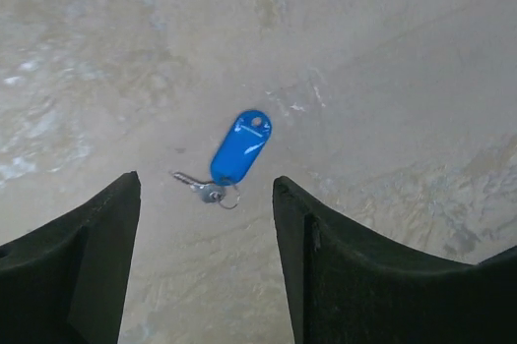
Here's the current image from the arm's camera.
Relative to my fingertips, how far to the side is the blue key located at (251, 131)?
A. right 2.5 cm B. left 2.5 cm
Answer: A. right 2.5 cm
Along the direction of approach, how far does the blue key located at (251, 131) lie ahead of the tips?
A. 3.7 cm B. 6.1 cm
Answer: B. 6.1 cm
